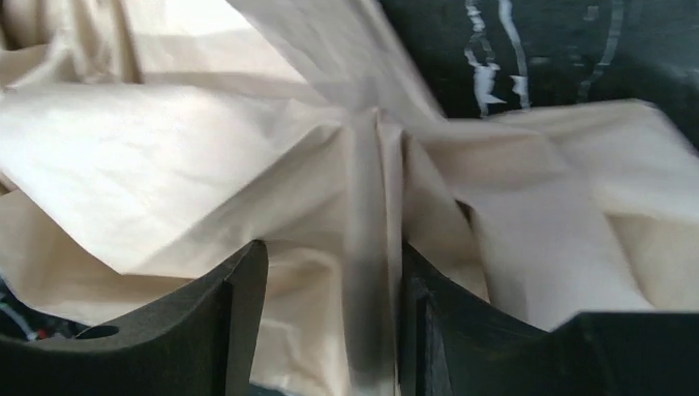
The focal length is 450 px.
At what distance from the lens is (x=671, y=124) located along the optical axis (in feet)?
0.48

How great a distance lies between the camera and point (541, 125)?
0.16 m

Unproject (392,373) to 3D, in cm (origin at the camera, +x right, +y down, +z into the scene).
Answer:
(1.3, 5.2, 13.3)

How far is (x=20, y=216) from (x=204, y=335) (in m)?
0.14

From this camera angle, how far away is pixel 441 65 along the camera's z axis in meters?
0.17

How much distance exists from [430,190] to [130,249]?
0.349 ft

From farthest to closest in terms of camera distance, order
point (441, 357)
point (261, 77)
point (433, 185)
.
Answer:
1. point (261, 77)
2. point (433, 185)
3. point (441, 357)

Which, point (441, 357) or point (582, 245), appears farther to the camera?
point (582, 245)

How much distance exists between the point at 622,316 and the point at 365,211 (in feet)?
0.32

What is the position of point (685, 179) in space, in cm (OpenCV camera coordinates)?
(10.7, -0.6, 14.1)

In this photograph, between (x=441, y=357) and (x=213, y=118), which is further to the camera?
(x=213, y=118)

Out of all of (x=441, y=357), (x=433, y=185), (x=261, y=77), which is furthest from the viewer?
(x=261, y=77)

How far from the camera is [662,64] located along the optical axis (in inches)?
5.56

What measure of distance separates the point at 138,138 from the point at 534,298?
139 mm

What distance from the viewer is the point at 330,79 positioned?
0.498 feet

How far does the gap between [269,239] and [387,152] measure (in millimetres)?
49

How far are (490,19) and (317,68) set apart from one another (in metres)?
0.06

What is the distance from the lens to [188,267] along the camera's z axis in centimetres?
15.7

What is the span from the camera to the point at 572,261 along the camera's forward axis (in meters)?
0.14

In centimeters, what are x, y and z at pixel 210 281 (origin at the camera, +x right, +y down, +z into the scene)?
(-3.2, 2.0, 10.4)

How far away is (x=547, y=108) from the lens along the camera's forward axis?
6.37 inches

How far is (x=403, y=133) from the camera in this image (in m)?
0.14

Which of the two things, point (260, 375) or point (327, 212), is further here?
point (260, 375)
